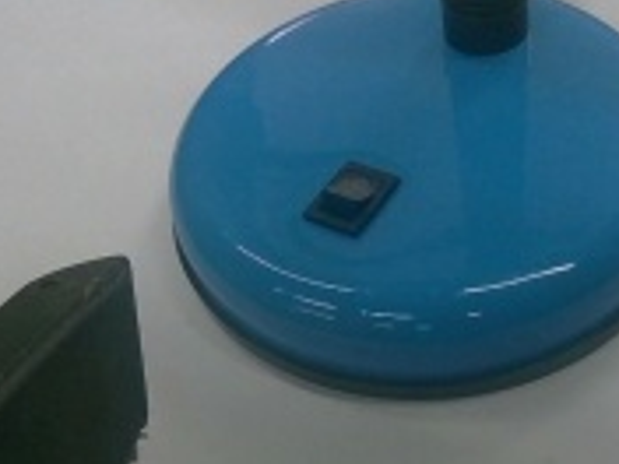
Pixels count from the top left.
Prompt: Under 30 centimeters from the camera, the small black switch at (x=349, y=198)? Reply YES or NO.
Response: YES

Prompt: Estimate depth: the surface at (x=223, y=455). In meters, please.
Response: Along the camera's viewing axis, the surface at (x=223, y=455) is 0.176 meters out.

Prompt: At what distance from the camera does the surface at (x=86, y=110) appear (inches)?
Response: In this image, the depth of the surface at (x=86, y=110) is roughly 10.7 inches.

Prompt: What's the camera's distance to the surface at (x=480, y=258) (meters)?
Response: Relative to the camera, the surface at (x=480, y=258) sits at a depth of 0.171 meters.

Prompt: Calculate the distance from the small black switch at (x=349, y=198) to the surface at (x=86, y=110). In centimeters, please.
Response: As the crow flies, the small black switch at (x=349, y=198) to the surface at (x=86, y=110) is 12.6 centimeters.

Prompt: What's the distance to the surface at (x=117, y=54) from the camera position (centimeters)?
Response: Measured from the camera, the surface at (x=117, y=54) is 29.2 centimeters away.

